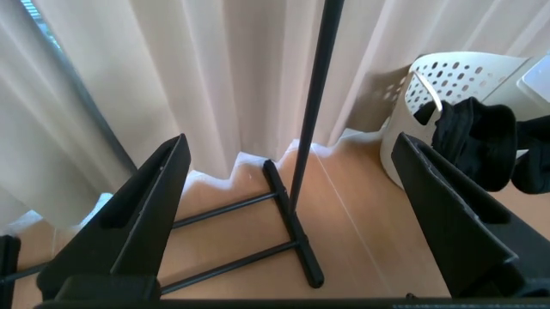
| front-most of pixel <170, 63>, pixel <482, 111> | pixel <170, 63> |
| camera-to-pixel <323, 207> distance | 0.898 m |
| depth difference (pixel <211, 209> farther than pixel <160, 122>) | 0.196 m |
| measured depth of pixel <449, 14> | 0.736 m |
